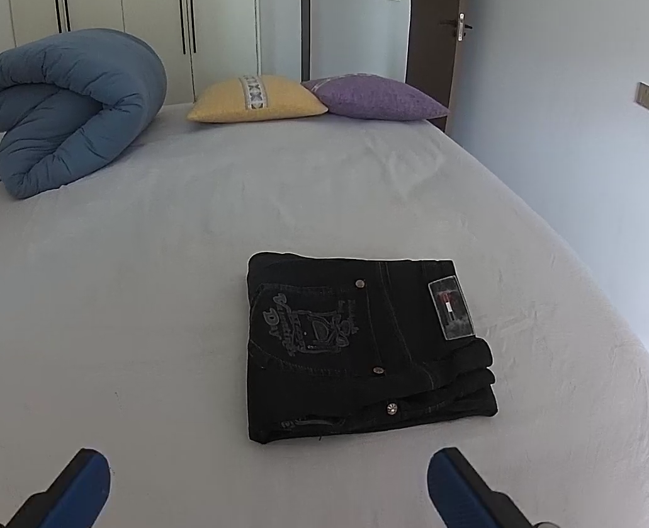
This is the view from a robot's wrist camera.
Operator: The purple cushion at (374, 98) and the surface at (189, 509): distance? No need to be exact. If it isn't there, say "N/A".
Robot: 1.32 meters
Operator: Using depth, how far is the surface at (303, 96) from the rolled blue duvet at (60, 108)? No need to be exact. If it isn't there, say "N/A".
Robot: 0.82 meters
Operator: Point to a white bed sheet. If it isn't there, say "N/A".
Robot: (141, 343)
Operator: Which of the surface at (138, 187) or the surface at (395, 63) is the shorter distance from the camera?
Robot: The surface at (138, 187)
